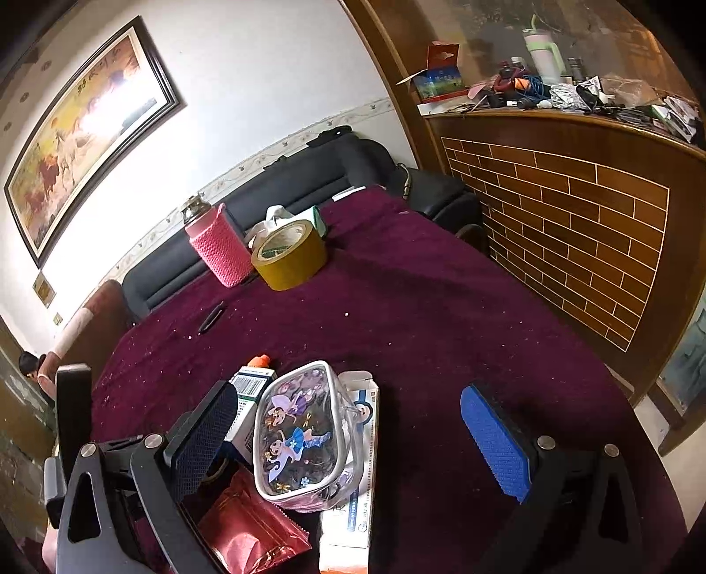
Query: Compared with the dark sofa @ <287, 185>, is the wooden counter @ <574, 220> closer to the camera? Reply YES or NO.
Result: YES
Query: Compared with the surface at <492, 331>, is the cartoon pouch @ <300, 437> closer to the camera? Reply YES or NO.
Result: YES
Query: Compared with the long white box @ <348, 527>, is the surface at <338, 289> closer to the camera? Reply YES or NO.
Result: NO
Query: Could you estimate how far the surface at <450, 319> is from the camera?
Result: I'd say 213 millimeters.
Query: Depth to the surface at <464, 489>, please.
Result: It's about 116 millimeters away.
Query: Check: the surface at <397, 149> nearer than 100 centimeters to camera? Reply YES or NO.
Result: NO
